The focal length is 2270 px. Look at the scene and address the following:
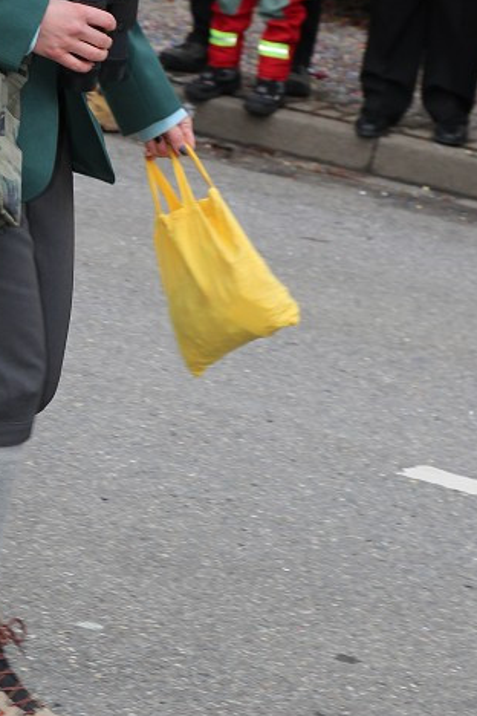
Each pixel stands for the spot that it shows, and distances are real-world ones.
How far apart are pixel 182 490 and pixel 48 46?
1769 millimetres

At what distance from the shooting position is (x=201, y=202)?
13.0 ft

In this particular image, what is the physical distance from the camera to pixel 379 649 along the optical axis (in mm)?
4434

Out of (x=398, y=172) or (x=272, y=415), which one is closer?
(x=272, y=415)

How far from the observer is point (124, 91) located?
12.9 ft

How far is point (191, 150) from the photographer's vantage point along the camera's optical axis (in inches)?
159

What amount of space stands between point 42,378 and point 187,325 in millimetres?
353

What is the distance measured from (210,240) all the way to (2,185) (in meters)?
0.54

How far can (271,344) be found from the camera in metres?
6.33

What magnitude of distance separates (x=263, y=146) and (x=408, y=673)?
4.91m

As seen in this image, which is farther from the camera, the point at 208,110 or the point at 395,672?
the point at 208,110

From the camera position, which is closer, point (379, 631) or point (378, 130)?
point (379, 631)

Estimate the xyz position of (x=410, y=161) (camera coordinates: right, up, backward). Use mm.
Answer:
(665, 759, -8761)

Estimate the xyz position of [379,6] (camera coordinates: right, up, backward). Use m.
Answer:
(0.55, 1.36, -8.75)

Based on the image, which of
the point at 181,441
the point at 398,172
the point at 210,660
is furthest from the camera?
the point at 398,172

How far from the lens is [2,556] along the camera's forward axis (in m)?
4.63

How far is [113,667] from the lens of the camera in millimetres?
4213

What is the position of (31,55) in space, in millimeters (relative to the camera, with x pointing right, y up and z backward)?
(-330, 481, -3600)

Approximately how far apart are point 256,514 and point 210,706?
3.17ft

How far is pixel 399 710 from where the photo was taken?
13.7 feet

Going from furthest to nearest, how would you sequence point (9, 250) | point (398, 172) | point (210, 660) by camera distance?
point (398, 172), point (210, 660), point (9, 250)

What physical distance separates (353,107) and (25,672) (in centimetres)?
542

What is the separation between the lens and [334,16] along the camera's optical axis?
11.3 metres
